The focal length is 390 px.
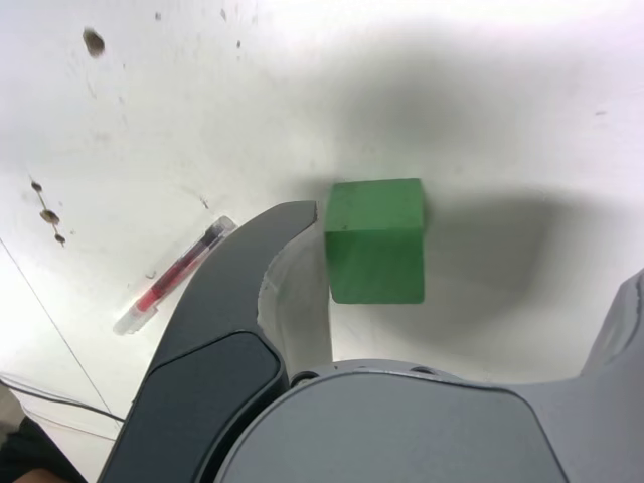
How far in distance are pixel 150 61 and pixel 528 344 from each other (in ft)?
0.793

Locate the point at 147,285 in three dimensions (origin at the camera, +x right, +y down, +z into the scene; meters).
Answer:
(-0.112, 0.028, 0.255)

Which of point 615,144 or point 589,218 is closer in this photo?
point 615,144

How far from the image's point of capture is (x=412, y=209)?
0.474 feet

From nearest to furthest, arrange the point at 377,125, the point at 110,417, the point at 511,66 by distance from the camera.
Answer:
the point at 511,66, the point at 377,125, the point at 110,417

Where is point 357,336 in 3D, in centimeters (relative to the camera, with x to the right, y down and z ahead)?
(2.4, 5.9, 24.6)

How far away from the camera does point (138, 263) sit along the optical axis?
9.60 inches

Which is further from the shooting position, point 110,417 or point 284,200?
point 110,417

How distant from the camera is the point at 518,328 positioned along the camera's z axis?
0.218m

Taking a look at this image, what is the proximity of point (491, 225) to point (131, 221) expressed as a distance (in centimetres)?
19.2

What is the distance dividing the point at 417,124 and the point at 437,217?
4.7 cm

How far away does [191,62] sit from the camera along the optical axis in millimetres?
162

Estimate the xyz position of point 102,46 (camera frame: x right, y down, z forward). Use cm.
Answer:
(-9.2, -8.3, 16.5)

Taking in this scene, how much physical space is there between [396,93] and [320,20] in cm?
3.9

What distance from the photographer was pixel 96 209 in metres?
0.223

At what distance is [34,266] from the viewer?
10.45 inches

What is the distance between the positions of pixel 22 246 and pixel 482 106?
0.283 meters

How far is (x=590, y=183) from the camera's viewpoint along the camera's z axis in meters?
0.162

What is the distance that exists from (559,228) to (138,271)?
9.29 inches

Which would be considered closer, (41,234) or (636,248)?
(636,248)

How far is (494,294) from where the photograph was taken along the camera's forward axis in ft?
0.676

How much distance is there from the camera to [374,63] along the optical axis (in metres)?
0.150

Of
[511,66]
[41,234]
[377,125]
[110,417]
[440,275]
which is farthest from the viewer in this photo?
[110,417]
